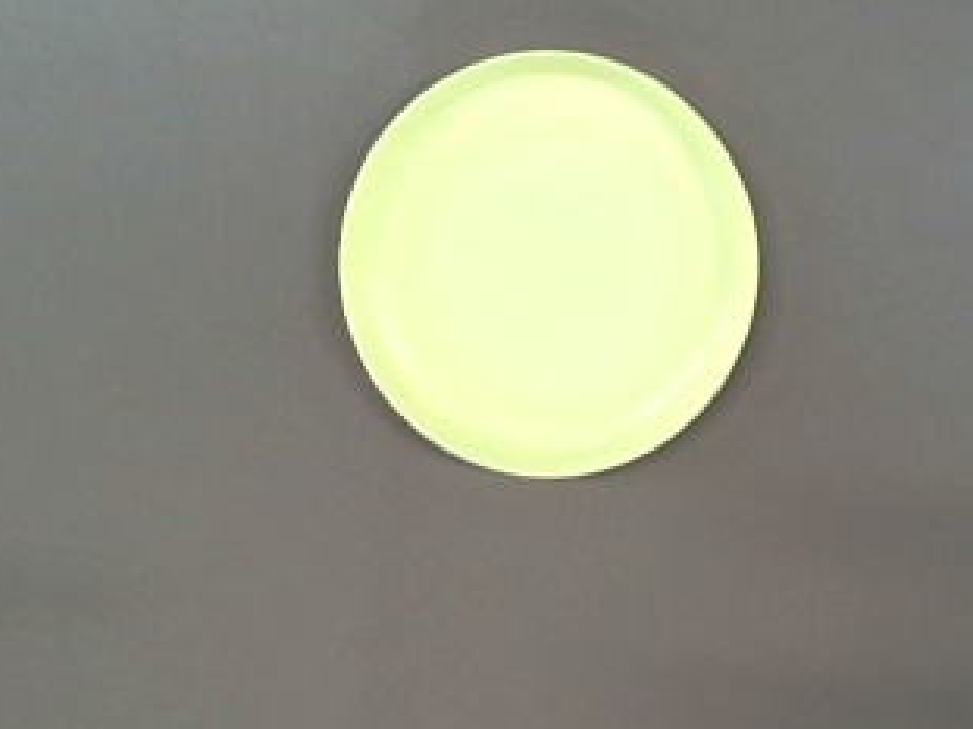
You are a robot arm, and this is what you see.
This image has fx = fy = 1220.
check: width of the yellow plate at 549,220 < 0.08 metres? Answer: Nope.
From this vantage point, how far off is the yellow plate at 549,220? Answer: About 54.2 centimetres.
